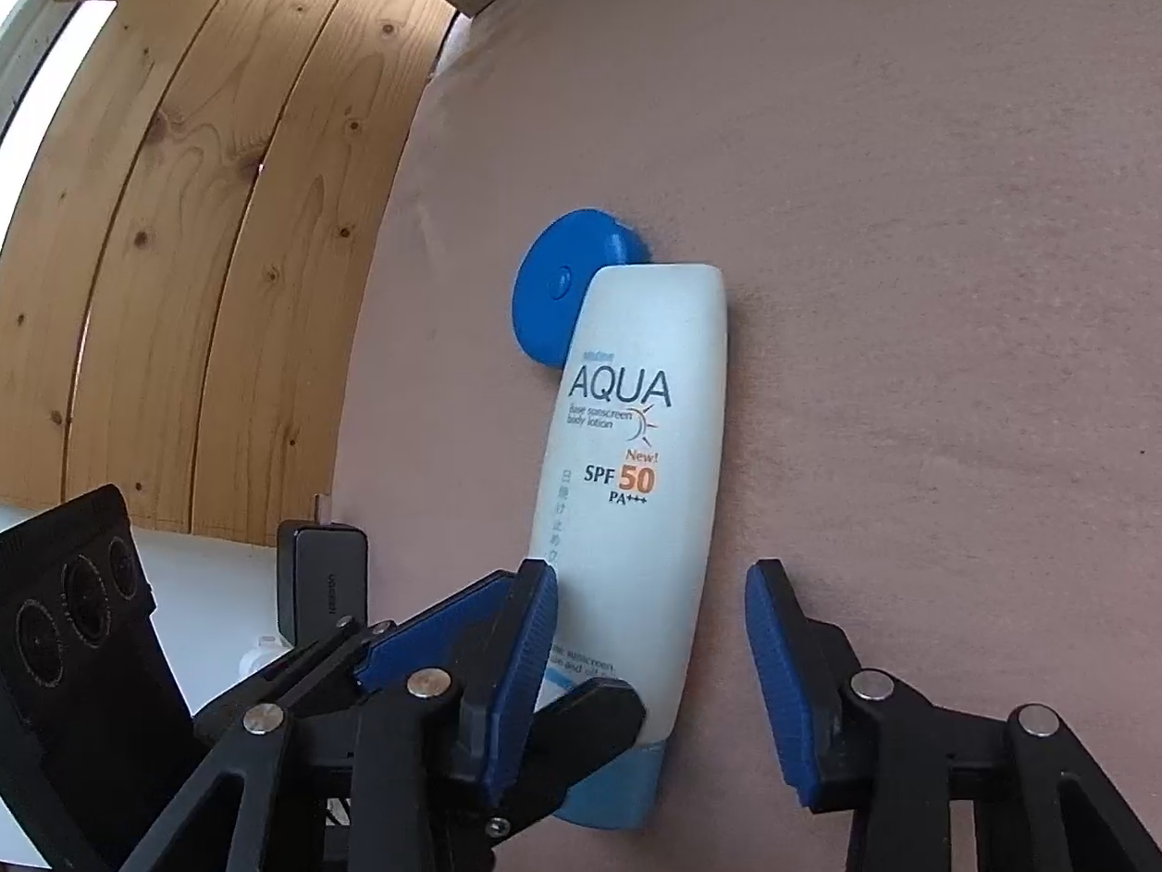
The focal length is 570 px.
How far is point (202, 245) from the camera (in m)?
0.25
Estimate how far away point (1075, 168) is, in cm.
8.7
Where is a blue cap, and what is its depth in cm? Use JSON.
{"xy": [581, 242], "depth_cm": 16.4}
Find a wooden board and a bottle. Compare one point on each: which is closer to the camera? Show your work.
Wooden board: pixel (299, 271), depth ≈ 28.7 cm
Bottle: pixel (627, 489), depth ≈ 12.7 cm
Depths: 12.7 < 28.7
Answer: bottle
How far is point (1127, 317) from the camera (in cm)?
8.0
